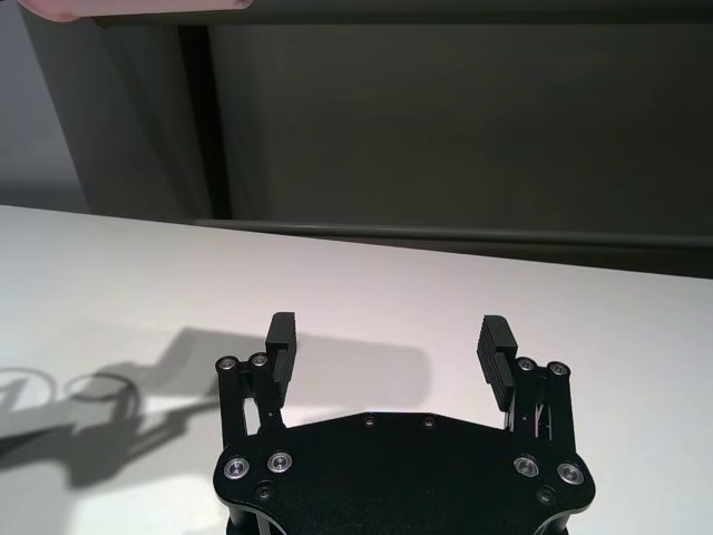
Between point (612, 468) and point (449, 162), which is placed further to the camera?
point (449, 162)

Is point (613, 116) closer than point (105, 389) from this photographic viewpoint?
No

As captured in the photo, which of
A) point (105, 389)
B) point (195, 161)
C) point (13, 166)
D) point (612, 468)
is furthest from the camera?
point (195, 161)

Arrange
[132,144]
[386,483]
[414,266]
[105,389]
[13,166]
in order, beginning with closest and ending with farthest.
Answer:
[386,483] → [105,389] → [414,266] → [13,166] → [132,144]

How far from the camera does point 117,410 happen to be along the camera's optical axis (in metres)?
0.28

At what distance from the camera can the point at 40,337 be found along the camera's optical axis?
340 millimetres

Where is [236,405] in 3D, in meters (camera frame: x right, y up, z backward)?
(-0.036, -0.039, -0.130)

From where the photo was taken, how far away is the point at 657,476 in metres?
0.24

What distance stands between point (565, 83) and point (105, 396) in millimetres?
836

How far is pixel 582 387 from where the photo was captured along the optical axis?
292 millimetres

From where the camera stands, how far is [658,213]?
87.5 cm

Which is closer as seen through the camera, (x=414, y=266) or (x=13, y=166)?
(x=414, y=266)

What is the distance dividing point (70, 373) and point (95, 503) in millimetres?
115

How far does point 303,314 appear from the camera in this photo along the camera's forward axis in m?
0.36

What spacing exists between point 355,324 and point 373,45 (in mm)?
620

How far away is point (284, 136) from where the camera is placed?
88.6cm

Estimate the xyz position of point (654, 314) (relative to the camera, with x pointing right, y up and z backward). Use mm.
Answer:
(245, -35, -360)

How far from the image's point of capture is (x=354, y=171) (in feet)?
2.97

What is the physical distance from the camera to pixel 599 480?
0.769 feet

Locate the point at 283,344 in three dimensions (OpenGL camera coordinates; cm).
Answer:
(-2.6, -2.5, -15.4)

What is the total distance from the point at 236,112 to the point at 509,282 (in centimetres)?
70.0

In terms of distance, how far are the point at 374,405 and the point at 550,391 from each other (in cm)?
15.9

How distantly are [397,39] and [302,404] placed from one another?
27.69 inches
